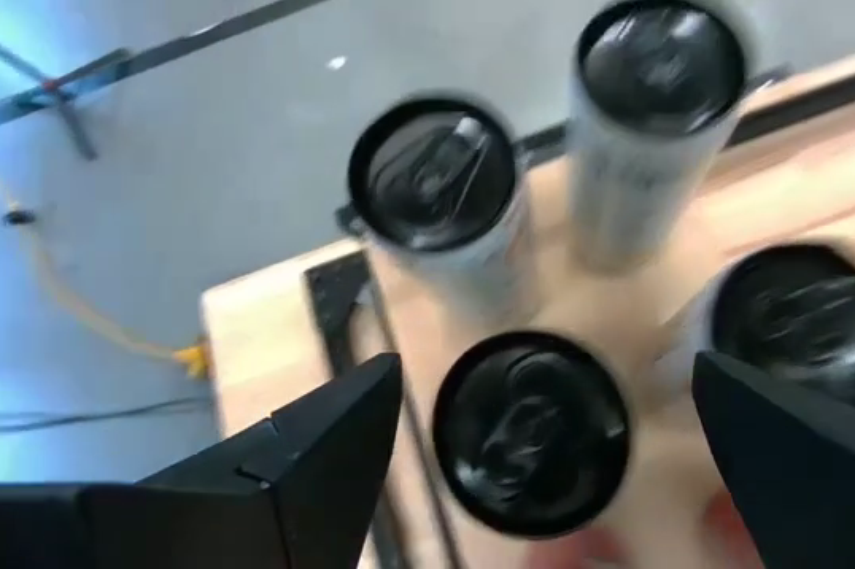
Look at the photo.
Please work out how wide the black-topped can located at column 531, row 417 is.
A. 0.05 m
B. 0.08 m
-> A
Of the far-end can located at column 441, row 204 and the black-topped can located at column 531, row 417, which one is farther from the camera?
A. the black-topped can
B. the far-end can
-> B
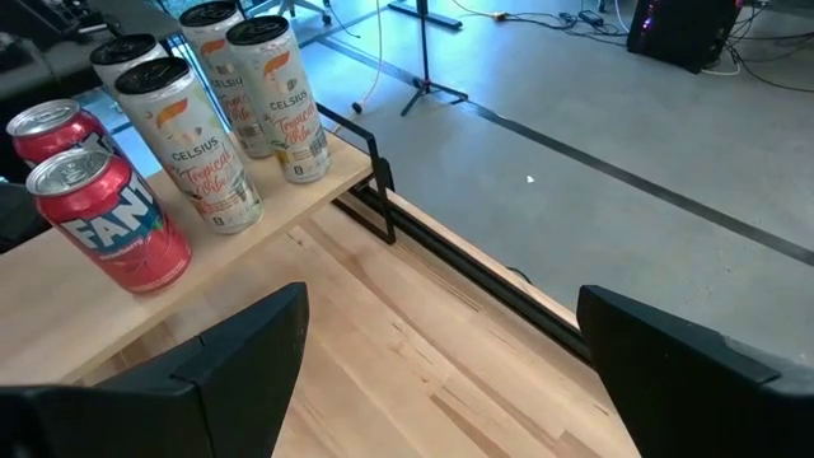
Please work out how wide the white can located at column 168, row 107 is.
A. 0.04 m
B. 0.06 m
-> B
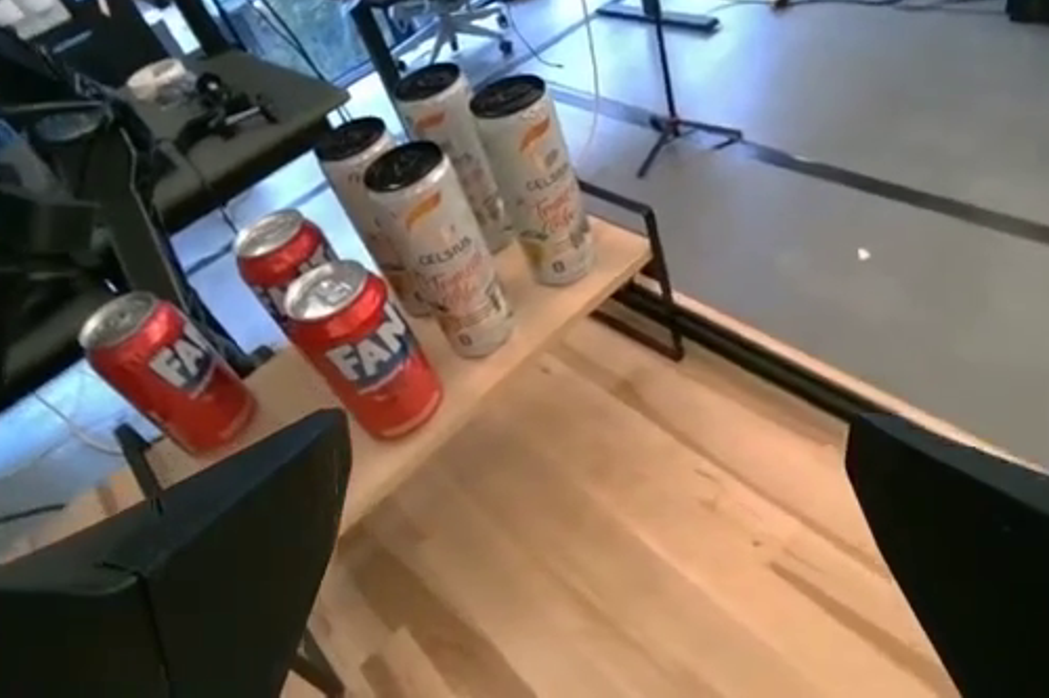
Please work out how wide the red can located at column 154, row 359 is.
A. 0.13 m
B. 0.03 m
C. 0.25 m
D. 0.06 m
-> D
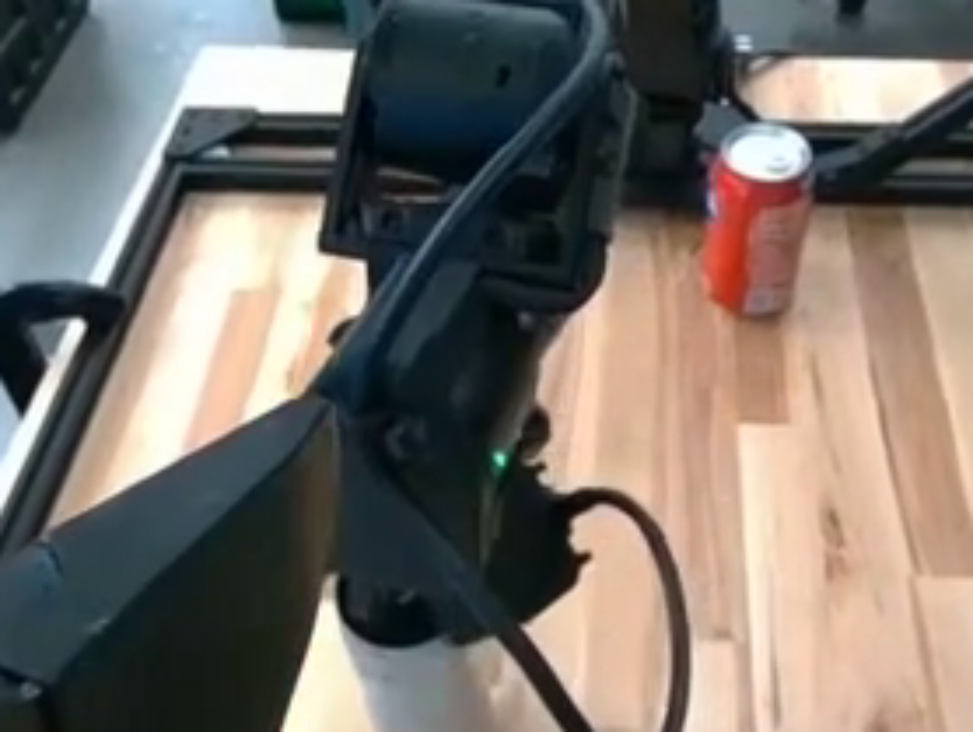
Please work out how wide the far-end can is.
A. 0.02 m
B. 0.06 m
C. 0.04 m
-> B
